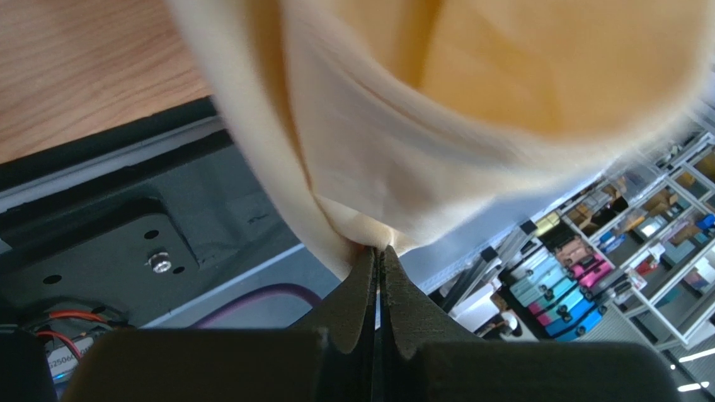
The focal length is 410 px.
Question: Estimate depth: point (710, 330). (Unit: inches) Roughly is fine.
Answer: I'd say 152 in.

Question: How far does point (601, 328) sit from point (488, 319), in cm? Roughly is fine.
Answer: About 366 cm, straight-line.

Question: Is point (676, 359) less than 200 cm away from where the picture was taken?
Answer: No.

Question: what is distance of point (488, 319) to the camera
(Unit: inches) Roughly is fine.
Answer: Point (488, 319) sits about 38 in away.

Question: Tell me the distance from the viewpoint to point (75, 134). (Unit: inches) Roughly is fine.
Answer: 6 in or so.

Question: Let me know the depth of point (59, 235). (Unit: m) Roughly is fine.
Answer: Approximately 0.17 m.

